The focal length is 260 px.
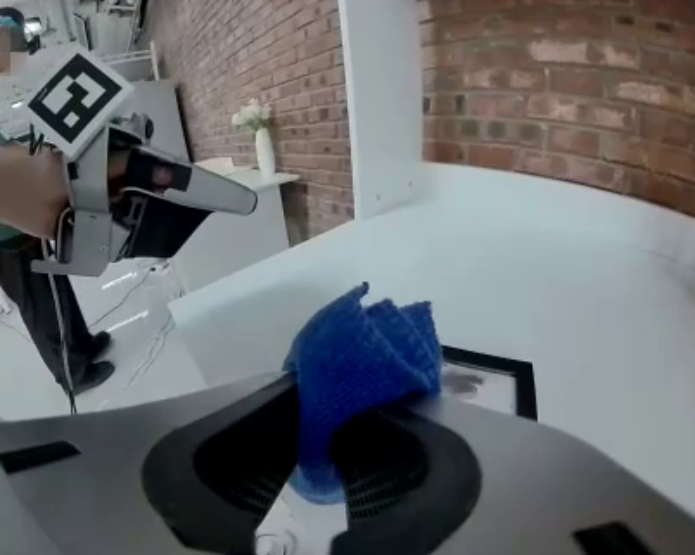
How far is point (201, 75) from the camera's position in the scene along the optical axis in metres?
1.27

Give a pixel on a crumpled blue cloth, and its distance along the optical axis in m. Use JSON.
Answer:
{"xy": [358, 351], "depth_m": 0.081}

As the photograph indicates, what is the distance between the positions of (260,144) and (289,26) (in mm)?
495

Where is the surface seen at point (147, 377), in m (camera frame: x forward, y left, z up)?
(1.077, 0.975, -0.533)

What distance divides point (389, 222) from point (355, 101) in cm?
22.5

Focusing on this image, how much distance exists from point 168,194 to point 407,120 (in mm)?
510

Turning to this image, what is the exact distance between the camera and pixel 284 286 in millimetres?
330

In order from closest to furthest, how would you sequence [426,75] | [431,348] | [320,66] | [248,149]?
[431,348] → [426,75] → [320,66] → [248,149]

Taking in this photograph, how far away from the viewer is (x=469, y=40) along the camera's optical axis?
422 millimetres

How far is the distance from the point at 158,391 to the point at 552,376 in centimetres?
141.4

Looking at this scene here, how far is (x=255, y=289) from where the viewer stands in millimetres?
327

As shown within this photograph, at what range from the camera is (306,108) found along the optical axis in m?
0.84

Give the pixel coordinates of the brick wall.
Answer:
(578, 73)

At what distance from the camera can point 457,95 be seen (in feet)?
1.68

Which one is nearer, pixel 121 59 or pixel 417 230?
pixel 417 230

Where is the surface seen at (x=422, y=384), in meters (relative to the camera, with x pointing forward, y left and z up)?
(0.085, -0.025, -0.036)

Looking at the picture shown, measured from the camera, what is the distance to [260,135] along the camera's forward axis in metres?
0.98

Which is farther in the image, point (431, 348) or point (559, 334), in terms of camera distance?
point (559, 334)

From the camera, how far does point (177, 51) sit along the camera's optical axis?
137.3 cm
